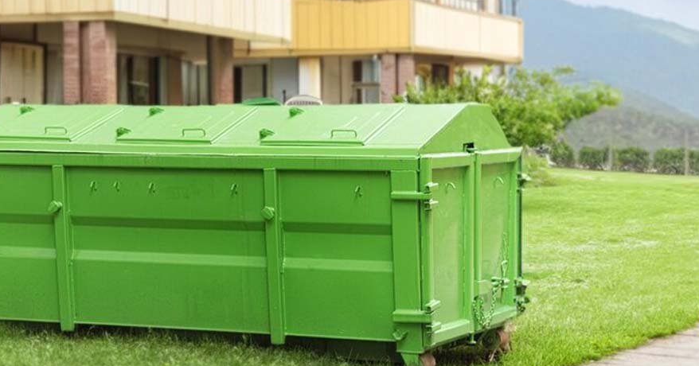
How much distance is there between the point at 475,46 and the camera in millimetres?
41860

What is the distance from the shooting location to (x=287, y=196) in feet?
30.1

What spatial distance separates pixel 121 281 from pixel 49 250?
575 millimetres

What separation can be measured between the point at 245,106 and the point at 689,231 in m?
13.0

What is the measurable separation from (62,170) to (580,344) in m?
3.74

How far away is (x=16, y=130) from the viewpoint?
10.1 m

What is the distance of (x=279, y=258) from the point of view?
30.2ft

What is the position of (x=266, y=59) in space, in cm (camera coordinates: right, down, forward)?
(-226, -336, 4104)

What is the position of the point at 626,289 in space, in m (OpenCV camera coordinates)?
(2.67, 1.02, 14.66)

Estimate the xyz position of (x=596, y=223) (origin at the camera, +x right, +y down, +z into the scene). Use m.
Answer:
(3.80, 0.63, 23.39)

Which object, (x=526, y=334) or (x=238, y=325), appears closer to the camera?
(x=238, y=325)

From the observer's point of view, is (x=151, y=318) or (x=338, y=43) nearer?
(x=151, y=318)

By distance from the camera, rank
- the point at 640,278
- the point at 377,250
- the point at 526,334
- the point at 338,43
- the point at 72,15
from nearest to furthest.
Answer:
1. the point at 377,250
2. the point at 526,334
3. the point at 640,278
4. the point at 72,15
5. the point at 338,43

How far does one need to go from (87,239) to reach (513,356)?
2.90 metres

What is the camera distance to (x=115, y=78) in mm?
26778

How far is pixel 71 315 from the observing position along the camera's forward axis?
9.87 m

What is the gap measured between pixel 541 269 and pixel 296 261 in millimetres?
7673

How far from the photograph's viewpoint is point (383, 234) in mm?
8904

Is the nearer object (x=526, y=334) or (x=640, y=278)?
(x=526, y=334)

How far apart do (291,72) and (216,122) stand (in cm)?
3091

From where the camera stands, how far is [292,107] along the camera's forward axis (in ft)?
31.9

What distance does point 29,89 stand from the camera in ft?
98.4

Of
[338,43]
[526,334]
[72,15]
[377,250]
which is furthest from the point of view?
[338,43]
